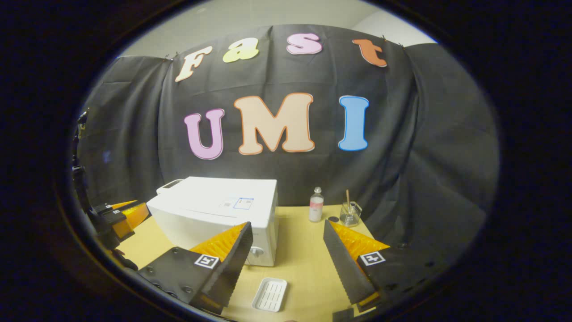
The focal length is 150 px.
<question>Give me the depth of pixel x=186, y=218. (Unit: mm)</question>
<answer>about 292 millimeters</answer>
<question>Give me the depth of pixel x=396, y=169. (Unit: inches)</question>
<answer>about 25.8 inches</answer>
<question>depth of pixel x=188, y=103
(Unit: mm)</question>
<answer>about 611 millimeters</answer>
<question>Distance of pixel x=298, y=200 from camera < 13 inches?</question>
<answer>no</answer>
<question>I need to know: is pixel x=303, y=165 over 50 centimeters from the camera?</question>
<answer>yes</answer>
